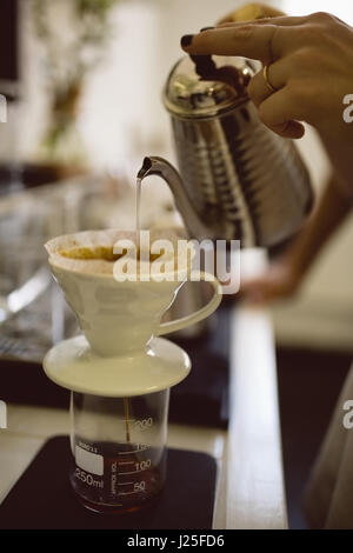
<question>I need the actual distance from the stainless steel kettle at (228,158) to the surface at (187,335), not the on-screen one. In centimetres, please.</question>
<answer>29.3 centimeters.</answer>
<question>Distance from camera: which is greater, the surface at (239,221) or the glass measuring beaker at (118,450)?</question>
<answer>The surface at (239,221).</answer>
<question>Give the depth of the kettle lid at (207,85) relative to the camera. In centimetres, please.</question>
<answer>64.9 centimeters.</answer>
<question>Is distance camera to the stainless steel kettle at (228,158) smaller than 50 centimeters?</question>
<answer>No.</answer>
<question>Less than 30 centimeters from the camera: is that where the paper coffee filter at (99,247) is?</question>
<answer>No.</answer>
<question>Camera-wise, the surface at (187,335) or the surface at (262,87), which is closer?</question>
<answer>The surface at (262,87).</answer>
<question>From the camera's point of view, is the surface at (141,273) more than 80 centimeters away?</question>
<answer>No.</answer>
